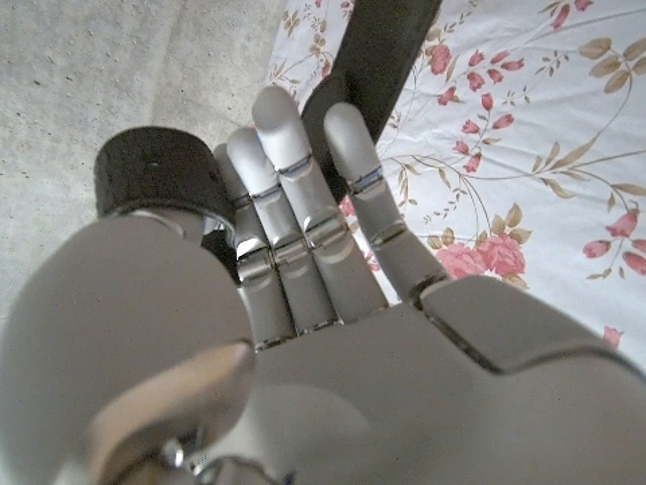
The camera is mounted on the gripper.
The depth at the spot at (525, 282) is 40 centimetres.
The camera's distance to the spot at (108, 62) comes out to 61 centimetres.
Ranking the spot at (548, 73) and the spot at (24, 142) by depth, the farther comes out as the spot at (24, 142).
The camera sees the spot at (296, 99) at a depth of 69 centimetres.
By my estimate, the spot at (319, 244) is 11 centimetres from the camera.
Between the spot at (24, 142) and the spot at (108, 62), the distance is 24 centimetres.
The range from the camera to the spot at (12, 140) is 55 centimetres.
